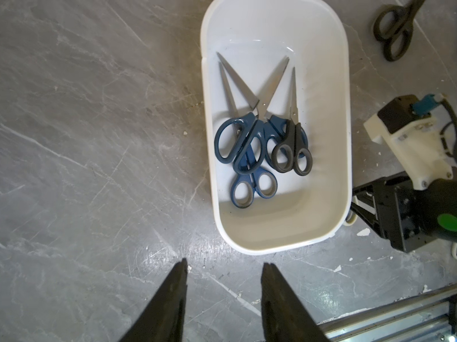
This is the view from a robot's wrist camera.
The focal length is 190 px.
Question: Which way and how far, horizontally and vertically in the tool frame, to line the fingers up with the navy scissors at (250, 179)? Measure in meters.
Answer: right by 0.037, down by 0.040

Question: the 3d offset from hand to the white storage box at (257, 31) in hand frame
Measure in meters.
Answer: right by 0.044, up by 0.120, forward by 0.214

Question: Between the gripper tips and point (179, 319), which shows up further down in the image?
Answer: point (179, 319)

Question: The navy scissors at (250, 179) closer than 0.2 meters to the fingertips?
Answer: yes

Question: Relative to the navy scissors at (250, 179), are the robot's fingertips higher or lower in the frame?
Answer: lower

